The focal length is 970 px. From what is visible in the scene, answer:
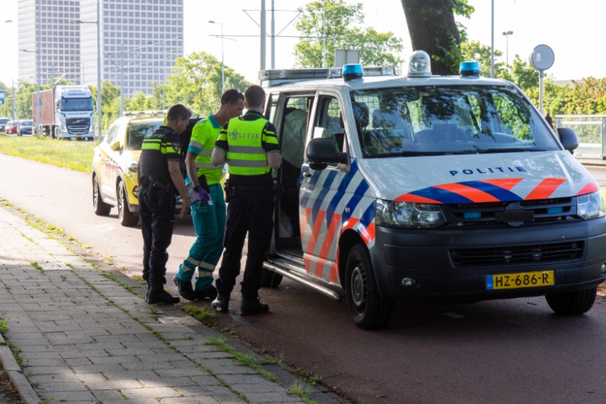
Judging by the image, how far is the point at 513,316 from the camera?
301 inches

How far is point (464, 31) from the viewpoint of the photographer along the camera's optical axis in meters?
13.8

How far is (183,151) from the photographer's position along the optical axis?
8925mm

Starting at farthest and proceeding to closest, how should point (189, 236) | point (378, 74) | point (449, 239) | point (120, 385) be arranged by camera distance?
point (189, 236) → point (378, 74) → point (449, 239) → point (120, 385)

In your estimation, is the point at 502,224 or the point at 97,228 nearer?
the point at 502,224

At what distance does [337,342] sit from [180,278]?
2.19 meters

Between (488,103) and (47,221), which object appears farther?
(47,221)

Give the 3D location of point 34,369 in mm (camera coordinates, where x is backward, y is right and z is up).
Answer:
(-5951, -1660, -1033)

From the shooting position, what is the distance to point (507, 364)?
20.3 ft

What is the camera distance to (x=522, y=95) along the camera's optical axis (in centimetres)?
809

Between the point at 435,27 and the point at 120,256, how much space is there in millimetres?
5134

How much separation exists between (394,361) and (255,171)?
2129 millimetres

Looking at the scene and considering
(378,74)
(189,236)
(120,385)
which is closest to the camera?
(120,385)

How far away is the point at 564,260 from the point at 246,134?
2.63 m

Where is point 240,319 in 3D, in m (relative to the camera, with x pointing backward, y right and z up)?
(-7.88, -0.51, -0.96)

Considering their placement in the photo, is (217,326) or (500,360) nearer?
(500,360)

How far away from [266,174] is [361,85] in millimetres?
1052

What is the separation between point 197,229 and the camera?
8439 mm

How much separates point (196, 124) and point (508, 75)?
57.9 m

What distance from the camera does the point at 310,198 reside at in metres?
7.88

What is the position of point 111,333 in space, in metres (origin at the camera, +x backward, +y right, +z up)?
(-7.00, -1.39, -0.96)

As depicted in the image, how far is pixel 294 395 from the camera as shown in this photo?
17.8ft

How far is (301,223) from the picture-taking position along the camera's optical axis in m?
8.08
